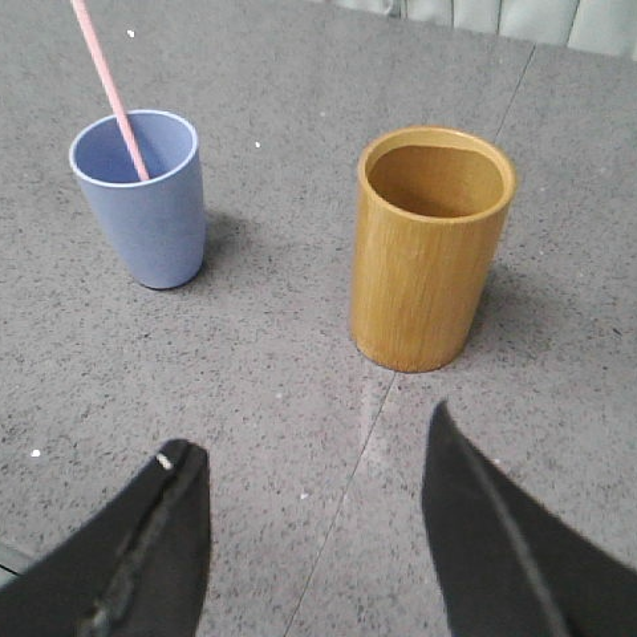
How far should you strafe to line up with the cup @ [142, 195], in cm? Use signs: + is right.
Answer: -9.9
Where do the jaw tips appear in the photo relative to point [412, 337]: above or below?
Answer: below
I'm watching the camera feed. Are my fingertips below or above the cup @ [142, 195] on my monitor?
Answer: below
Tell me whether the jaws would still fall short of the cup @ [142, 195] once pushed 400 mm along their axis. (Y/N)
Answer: N
